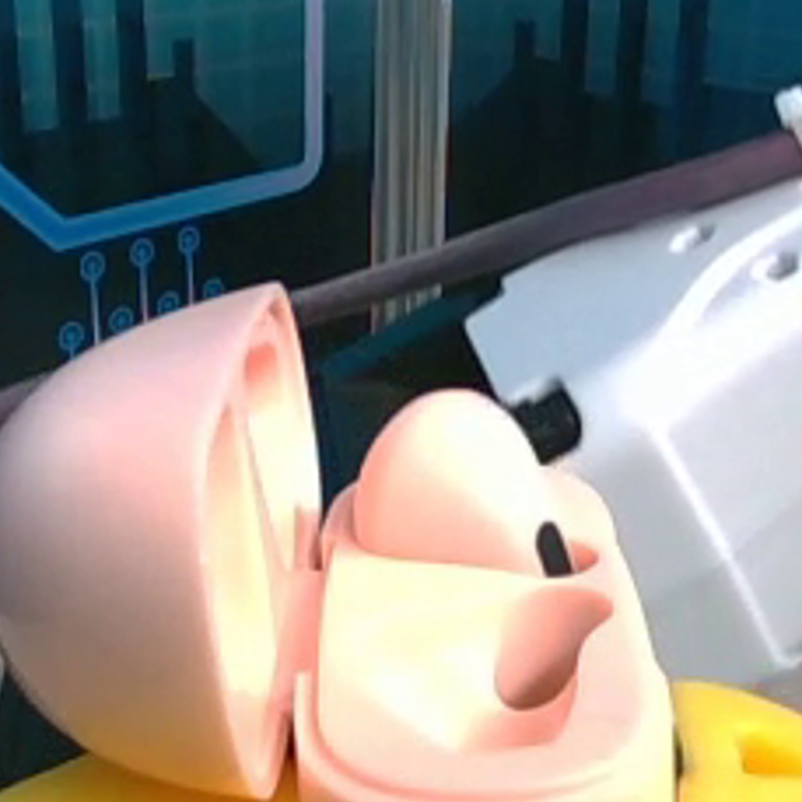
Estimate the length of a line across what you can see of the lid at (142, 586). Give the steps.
Physical size ~ 2.8 cm
Edges: (134, 773), (155, 325)
Size in the image = sqrt((155 - 134)**2 + (773 - 325)**2) = 448 px
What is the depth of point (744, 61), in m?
0.818
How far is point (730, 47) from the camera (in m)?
0.822
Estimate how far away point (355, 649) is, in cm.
8.5
